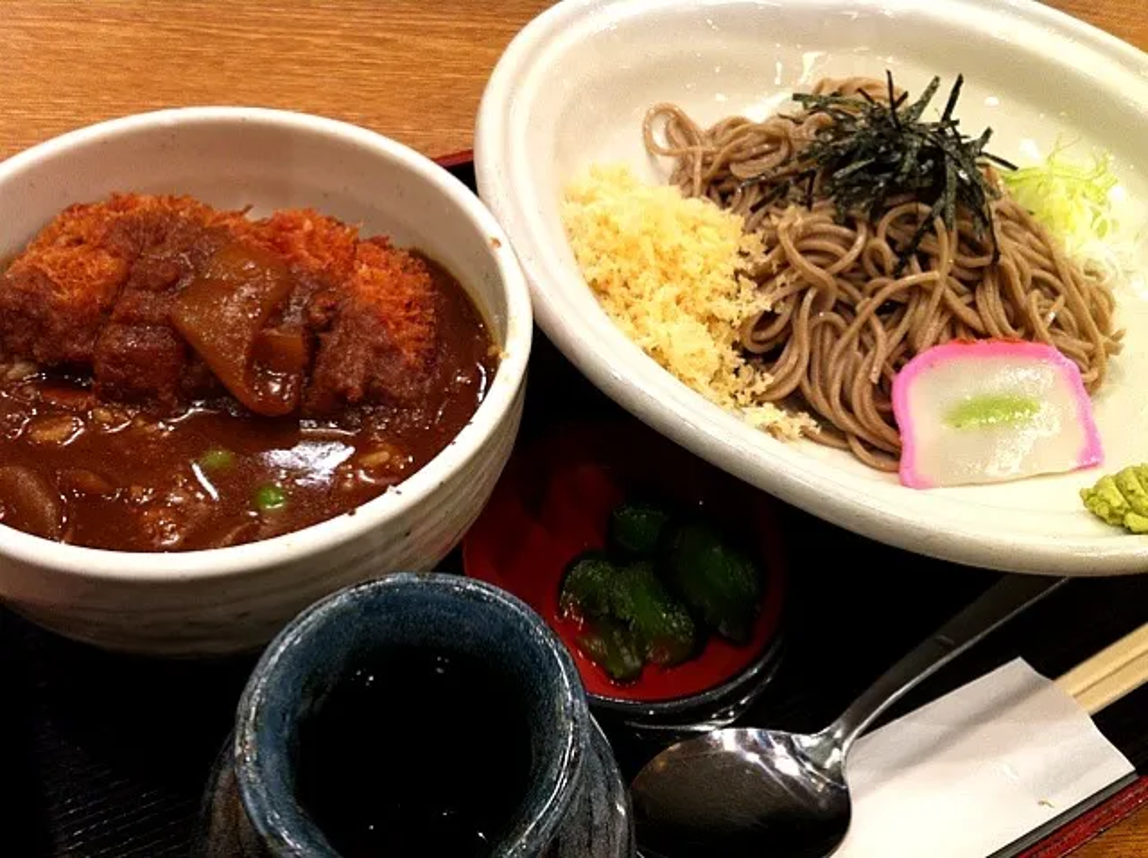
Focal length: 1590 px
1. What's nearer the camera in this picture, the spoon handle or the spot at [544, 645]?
The spot at [544, 645]
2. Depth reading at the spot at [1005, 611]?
40.1 cm
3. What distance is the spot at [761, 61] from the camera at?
52.3 cm
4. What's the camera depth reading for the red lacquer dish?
42.5 cm
